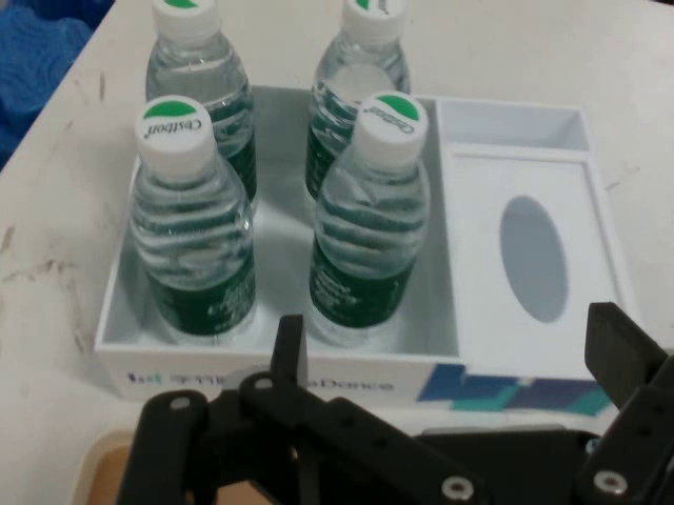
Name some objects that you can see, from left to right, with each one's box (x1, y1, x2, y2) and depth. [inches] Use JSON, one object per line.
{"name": "brown tray", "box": [71, 431, 270, 505], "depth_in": 14.4}
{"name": "white storage box", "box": [95, 87, 638, 415], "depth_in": 15.5}
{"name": "clear plastic water bottle", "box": [131, 96, 256, 343], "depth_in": 11.7}
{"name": "clear plastic water bottle", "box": [146, 0, 257, 208], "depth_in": 13.0}
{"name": "clear plastic water bottle", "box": [305, 0, 410, 208], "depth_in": 13.5}
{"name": "clear plastic water bottle", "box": [310, 92, 430, 346], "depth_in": 12.1}

